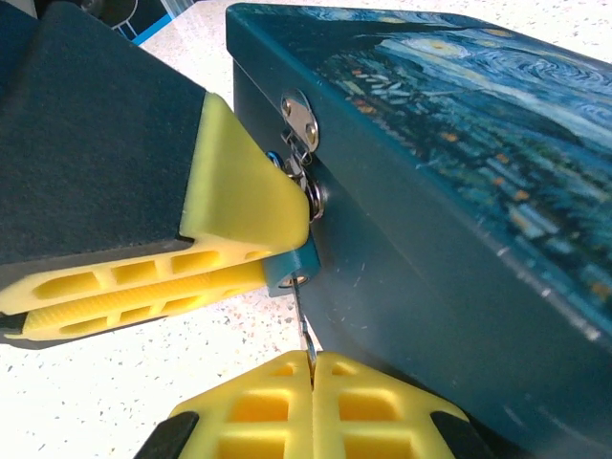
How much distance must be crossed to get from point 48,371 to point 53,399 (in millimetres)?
22

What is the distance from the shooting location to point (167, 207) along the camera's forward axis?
6.5cm

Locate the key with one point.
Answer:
(301, 320)

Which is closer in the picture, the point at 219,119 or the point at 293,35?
the point at 219,119

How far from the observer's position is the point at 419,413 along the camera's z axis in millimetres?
63

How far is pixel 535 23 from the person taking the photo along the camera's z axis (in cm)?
28.6

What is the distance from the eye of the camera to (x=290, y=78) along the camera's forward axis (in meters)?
0.10

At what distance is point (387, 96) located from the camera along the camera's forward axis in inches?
3.30

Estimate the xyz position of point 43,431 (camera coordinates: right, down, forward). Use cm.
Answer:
(-14.5, 10.9, 20.3)

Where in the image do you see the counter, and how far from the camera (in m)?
(97, 383), 0.211 m

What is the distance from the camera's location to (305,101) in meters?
0.09

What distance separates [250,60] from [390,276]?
8.2 centimetres

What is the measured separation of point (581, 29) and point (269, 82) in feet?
0.91

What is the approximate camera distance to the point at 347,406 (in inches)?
2.86

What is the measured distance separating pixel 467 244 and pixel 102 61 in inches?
2.90

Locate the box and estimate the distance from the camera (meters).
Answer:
(459,191), 0.058 meters

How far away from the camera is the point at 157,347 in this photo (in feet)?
0.70

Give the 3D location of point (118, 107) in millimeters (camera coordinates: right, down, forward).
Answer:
(-35, -23, 69)

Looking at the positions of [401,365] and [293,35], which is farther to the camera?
[293,35]
